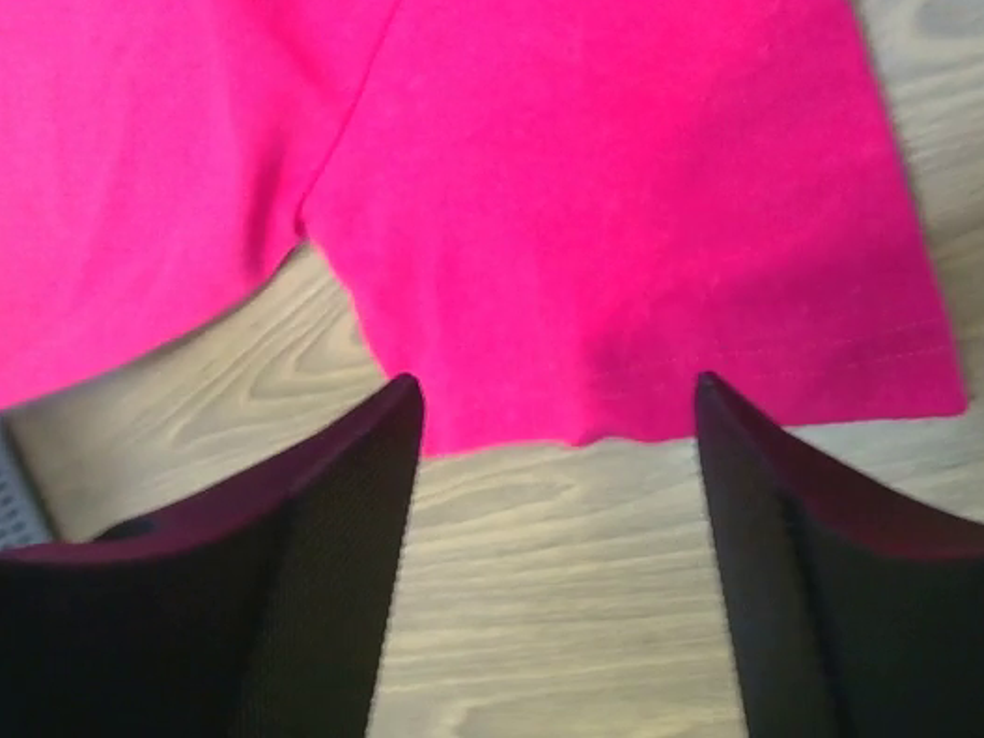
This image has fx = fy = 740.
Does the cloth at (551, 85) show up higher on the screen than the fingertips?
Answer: Yes.
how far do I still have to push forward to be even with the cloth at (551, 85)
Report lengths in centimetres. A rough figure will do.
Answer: About 9 cm, forward only.
